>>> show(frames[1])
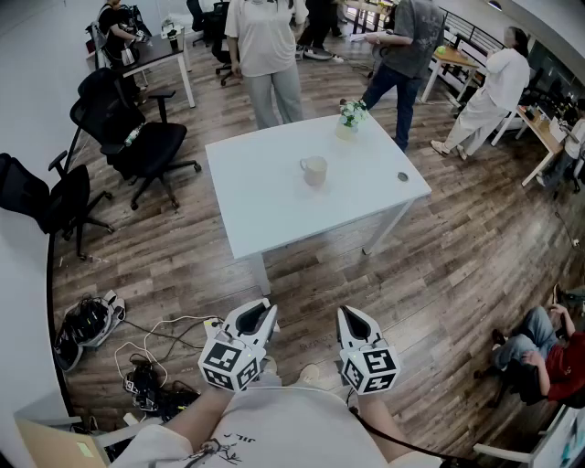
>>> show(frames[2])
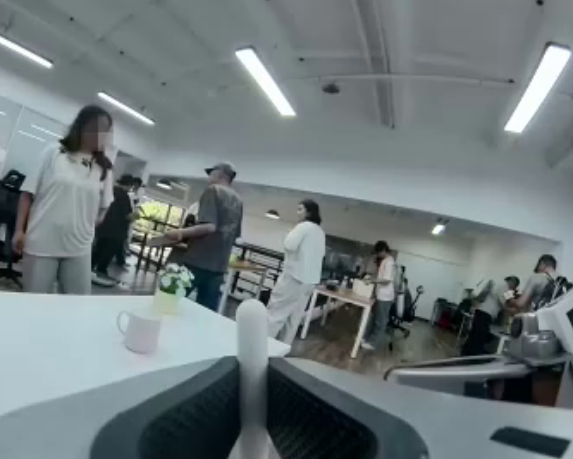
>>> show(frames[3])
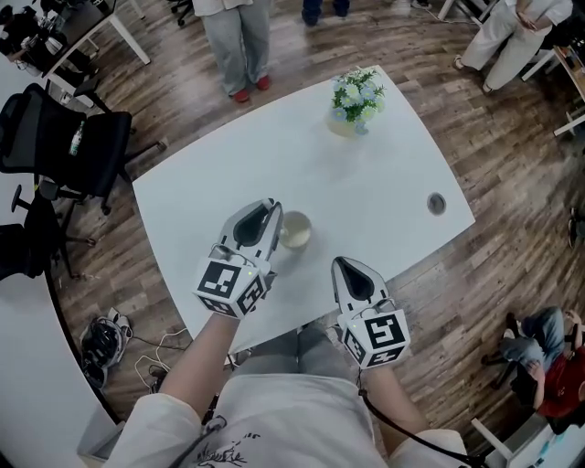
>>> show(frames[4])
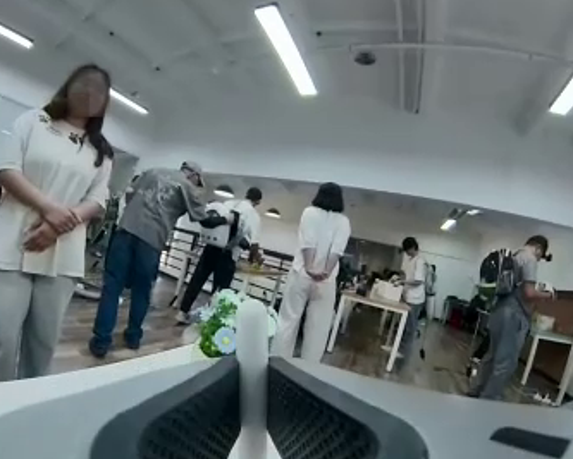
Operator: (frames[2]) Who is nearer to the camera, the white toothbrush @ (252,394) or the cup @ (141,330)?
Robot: The white toothbrush
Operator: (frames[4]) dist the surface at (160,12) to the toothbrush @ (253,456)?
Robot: 4.29m
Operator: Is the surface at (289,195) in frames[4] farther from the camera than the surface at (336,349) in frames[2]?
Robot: Yes
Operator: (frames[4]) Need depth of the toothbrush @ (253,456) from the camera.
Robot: 0.09m
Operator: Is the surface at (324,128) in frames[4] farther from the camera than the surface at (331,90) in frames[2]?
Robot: Yes
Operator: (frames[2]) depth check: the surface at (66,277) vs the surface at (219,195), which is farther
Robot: The surface at (219,195)
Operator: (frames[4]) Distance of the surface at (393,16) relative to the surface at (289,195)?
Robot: 3.37m
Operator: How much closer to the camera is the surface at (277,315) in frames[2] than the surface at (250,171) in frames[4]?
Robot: 1.69m
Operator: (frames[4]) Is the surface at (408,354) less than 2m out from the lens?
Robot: No
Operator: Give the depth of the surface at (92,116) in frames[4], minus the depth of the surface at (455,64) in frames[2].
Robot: -1.59m
